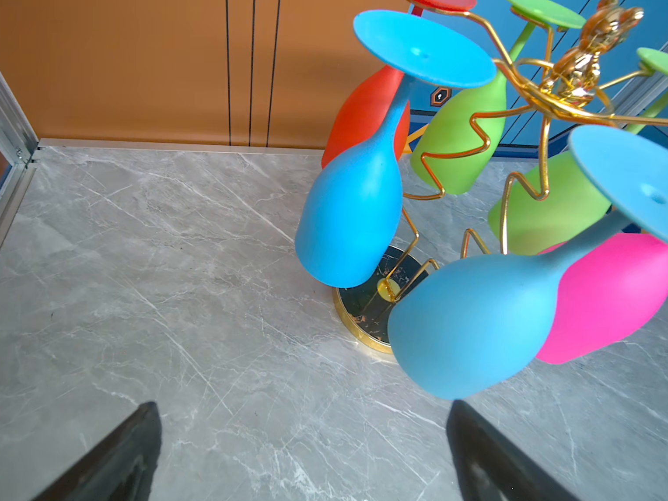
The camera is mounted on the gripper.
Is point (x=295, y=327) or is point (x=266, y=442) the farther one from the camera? point (x=295, y=327)
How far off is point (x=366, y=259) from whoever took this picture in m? around 0.238 metres
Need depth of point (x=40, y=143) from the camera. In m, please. around 0.443 metres
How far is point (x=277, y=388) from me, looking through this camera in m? around 0.332 metres
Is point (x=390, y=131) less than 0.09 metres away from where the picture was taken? no
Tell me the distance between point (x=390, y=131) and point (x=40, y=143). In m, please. around 0.590 metres
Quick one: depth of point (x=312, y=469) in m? around 0.301 metres
